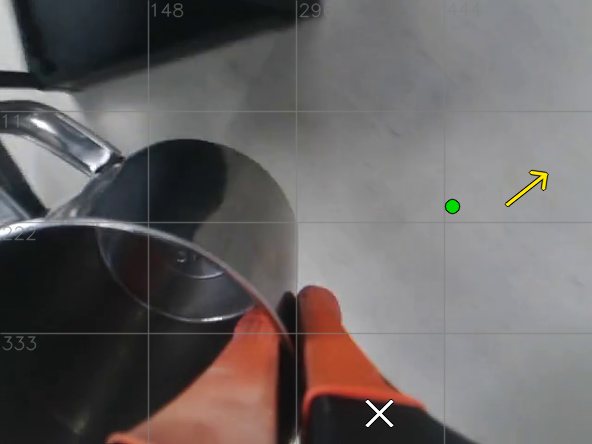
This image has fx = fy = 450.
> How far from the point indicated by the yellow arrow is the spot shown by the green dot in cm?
4.5 centimetres.
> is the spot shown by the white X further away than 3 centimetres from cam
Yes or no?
Yes.
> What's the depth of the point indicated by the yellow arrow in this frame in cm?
21.5 centimetres.
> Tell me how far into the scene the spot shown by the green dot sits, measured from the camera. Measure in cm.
23.9 centimetres.
